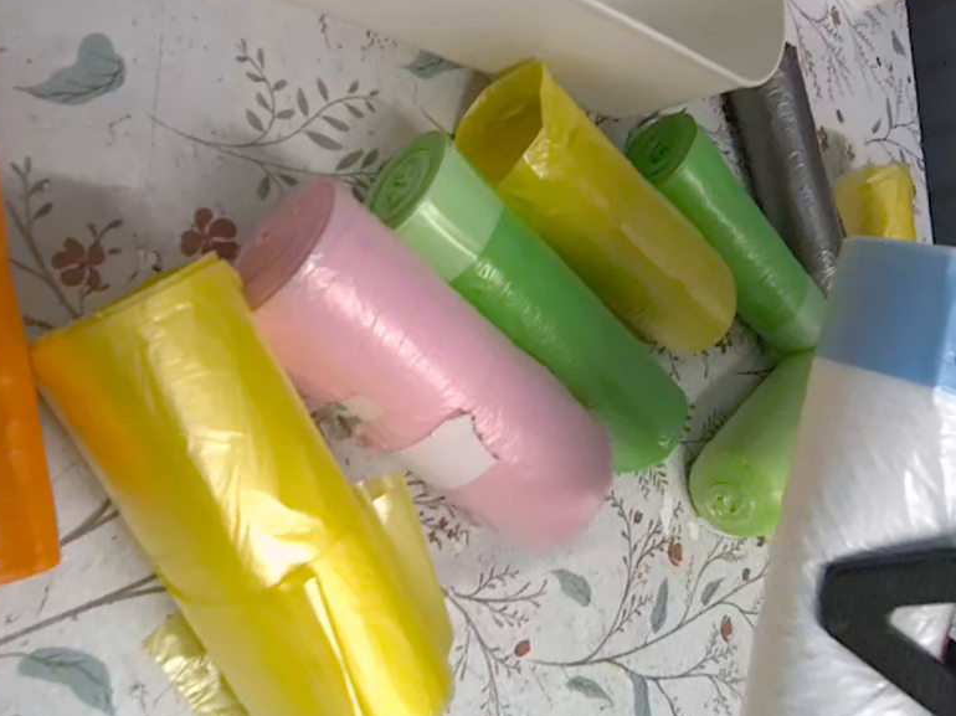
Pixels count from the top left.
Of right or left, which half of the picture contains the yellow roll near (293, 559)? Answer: Left
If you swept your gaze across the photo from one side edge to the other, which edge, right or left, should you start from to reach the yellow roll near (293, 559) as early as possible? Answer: Left
